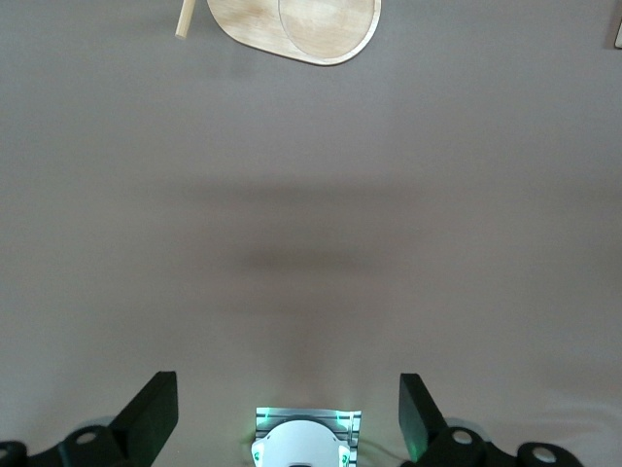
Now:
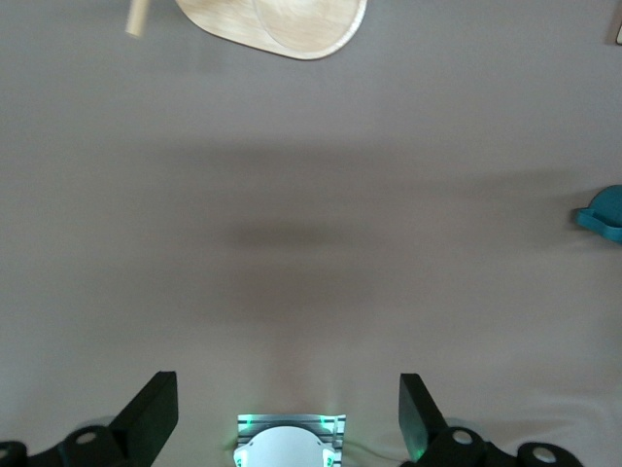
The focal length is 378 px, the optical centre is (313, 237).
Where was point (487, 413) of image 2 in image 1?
[503, 414]
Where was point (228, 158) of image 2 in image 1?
[254, 154]
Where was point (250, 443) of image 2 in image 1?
[267, 436]
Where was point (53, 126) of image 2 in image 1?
[101, 126]
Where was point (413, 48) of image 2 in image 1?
[423, 54]
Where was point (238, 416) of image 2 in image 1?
[257, 409]
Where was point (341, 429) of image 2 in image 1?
[356, 427]
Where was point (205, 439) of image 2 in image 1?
[223, 432]
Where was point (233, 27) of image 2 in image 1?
[262, 37]
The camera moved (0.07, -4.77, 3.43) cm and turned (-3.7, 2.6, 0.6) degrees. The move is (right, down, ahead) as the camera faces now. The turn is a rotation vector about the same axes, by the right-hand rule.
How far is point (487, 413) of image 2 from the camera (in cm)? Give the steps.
Match in image 1: (503, 414)
Lens distortion: small
Without the rotation = (503, 414) rotated by (3.7, -2.6, -0.6) degrees = (479, 380)
Disparity in y = 380 − 413 = -33 px
Pixels from centre = 380 − 237 = 143 px
Depth = (focal length × move down − pixels from centre × move ahead) ÷ disparity = (378 × (-4.77) − 143 × 3.43) ÷ (-33) = (-1803.06 − 490.49) ÷ (-33) = -2293.55 ÷ (-33) = 69.5 cm
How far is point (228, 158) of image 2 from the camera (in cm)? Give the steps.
Match in image 1: (254, 154)
Lens distortion: small
Without the rotation = (254, 154) rotated by (3.7, -2.6, -0.6) degrees = (234, 128)
Disparity in y = 128 − 158 = -30 px
Pixels from centre = 128 − 237 = -109 px
Depth = (focal length × move down − pixels from centre × move ahead) ÷ disparity = (378 × (-4.77) − (-109) × 3.43) ÷ (-30) = (-1803.06 − (-373.87)) ÷ (-30) = -1429.19 ÷ (-30) = 47.6 cm
